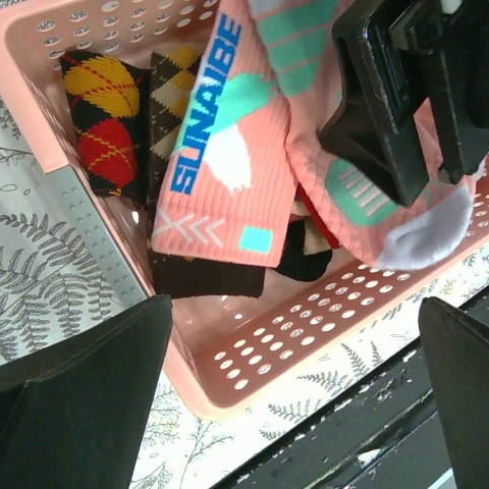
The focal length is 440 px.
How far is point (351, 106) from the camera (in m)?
0.202
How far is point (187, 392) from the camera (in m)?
0.215
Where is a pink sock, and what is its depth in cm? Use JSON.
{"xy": [226, 196], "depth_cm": 24.4}
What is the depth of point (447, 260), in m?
0.275
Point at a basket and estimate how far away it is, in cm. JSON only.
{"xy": [241, 346], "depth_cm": 28.1}
